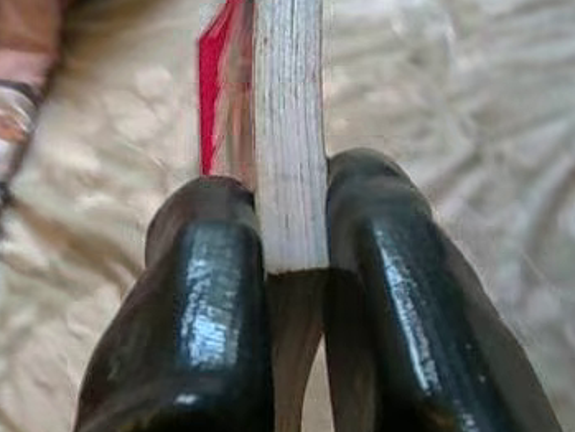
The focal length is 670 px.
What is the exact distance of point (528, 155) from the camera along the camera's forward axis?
0.401m

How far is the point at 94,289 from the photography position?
40.0 cm

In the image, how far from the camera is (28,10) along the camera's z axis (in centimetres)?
51.6

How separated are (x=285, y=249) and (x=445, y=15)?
1.474 ft

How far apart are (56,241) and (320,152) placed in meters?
0.378

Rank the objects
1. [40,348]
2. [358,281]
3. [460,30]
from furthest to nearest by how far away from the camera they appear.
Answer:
[460,30], [40,348], [358,281]

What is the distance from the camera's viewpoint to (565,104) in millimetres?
417

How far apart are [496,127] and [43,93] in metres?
0.333

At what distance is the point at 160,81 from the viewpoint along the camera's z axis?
1.630ft

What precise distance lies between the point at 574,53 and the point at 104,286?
0.337 m

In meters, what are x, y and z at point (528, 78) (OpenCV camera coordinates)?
(0.155, -0.089, 0.435)

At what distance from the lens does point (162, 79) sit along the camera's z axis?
0.498 m

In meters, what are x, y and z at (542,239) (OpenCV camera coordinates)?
(0.141, 0.014, 0.367)

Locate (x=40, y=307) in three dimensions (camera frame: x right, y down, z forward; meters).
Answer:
(-0.153, 0.057, 0.399)

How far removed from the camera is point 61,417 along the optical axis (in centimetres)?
35.6

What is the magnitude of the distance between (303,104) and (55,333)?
1.131ft

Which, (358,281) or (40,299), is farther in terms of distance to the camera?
(40,299)

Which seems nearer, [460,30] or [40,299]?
[40,299]

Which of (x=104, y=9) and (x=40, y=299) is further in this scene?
(x=104, y=9)

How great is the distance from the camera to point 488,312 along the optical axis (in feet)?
0.224

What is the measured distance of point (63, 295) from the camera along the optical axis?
1.316 feet

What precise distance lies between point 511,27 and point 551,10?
30mm

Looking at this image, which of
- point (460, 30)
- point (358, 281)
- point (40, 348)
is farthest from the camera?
point (460, 30)
